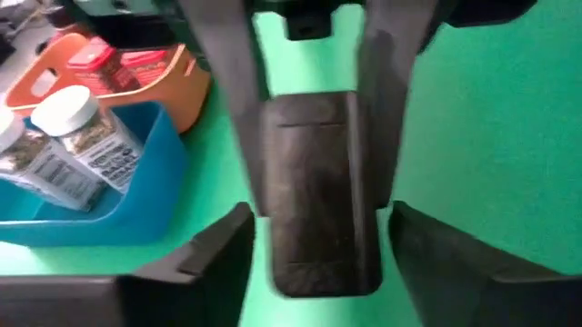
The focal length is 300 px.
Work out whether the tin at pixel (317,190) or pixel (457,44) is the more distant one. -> Pixel (457,44).
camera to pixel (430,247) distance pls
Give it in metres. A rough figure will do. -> Looks like 0.08 metres.
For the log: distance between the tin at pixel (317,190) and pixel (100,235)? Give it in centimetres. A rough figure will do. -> Somewhere around 24 centimetres.
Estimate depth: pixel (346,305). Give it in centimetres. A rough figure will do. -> Estimated at 21 centimetres.
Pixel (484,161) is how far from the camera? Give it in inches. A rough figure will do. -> 10 inches, roughly.
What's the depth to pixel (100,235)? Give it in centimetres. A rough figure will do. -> It's roughly 25 centimetres from the lens.
